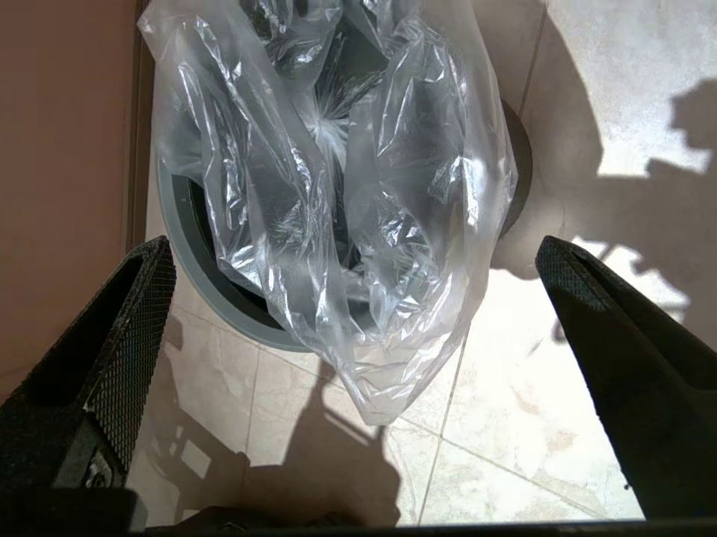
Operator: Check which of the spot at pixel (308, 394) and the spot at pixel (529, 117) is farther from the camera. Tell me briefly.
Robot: Probably the spot at pixel (308, 394).
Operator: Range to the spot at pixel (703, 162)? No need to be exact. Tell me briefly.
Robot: 42 cm from the camera.
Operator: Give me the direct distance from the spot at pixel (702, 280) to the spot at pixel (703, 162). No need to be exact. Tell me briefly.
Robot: About 10 cm.
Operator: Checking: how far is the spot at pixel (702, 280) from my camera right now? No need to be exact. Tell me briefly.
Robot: Approximately 44 cm.
